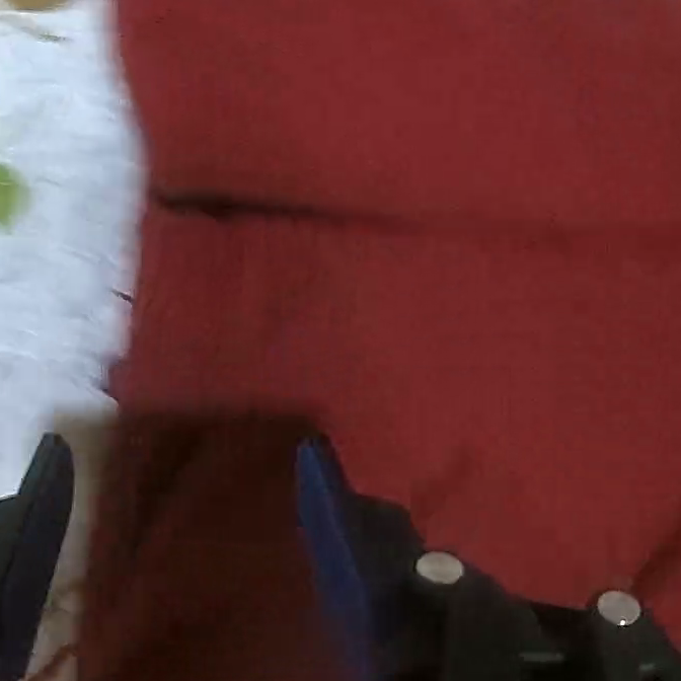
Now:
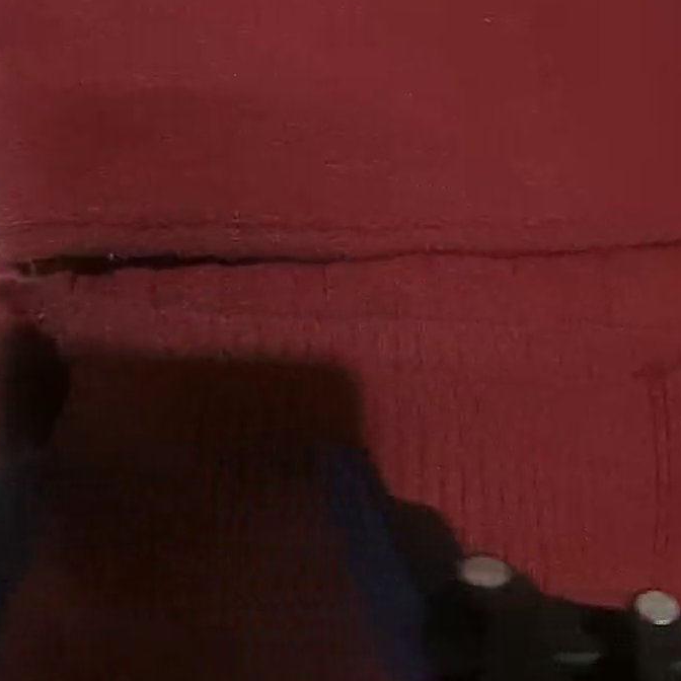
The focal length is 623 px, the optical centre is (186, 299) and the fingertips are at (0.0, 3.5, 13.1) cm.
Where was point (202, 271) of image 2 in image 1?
[310, 229]
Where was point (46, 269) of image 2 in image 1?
[194, 212]
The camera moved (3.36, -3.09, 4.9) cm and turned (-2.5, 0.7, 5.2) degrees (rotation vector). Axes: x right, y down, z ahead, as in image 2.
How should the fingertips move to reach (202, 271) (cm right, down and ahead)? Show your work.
Same point in image 1: (310, 229)
Lens distortion: small
With the camera's turn undone = (310, 229) rotated by (2.5, -0.7, -5.2) degrees = (295, 191)
Parallax in x = 295 - 202 = 93 px
Pixels from centre = 295 - 186 = 109 px
Depth = (focal length * move right - pixels from centre * move ahead) / parallax = (623 * 3.36 - 109 * 4.9) / 93 = (2093.28 - 534.1) / 93 = 1559.18 / 93 = 16.8 cm
Right of the camera = (x - centre x) * depth / focal length = (202 - 186) * 16.8 / 623 = 0.4 cm
Down from the camera = (y - centre y) * depth / focal length = (271 - 299) * 16.8 / 623 = -0.8 cm
From the fingertips = (right, down, depth) - fingertips = (0.4, -0.8, 16.8) - (0.0, 3.5, 13.1) = (0.4, -4.3, 3.7) cm
Would closing now pinch that exact spot? no
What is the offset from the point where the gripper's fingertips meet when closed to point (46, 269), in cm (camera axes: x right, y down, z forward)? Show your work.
Same point in image 1: (194, 212)
Lens distortion: small
With the camera's turn undone = (194, 212) rotated by (2.5, -0.7, -5.2) degrees = (177, 184)
Parallax in x = 177 - 46 = 131 px
Pixels from centre = 177 - 186 = -9 px
Depth = (focal length * move right - pixels from centre * move ahead) / parallax = (623 * 3.36 - (-9) * 4.9) / 131 = (2093.28 - (-44.1)) / 131 = 2137.38 / 131 = 16.3 cm
Right of the camera = (x - centre x) * depth / focal length = (46 - 186) * 16.3 / 623 = -3.7 cm
Down from the camera = (y - centre y) * depth / focal length = (269 - 299) * 16.3 / 623 = -0.8 cm
From the fingertips = (right, down, depth) - fingertips = (-3.7, -0.8, 16.3) - (0.0, 3.5, 13.1) = (-3.7, -4.3, 3.2) cm
Would closing now pinch that exact spot? no
